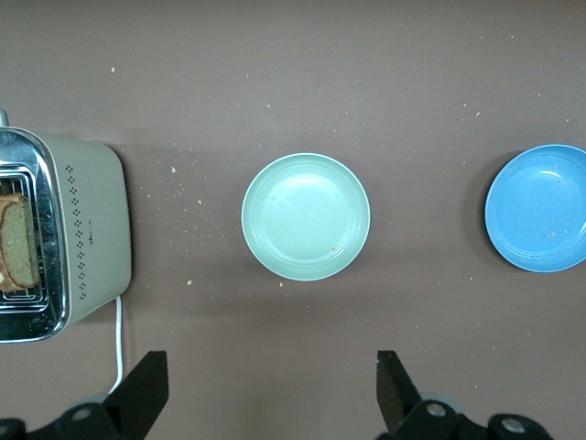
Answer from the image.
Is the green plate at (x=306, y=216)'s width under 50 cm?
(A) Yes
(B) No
A
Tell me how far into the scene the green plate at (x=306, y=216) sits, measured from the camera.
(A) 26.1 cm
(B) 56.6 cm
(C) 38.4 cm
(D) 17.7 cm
B
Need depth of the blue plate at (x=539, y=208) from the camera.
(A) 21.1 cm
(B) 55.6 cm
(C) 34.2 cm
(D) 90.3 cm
B
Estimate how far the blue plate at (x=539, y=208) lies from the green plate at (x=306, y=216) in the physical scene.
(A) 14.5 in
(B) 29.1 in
A
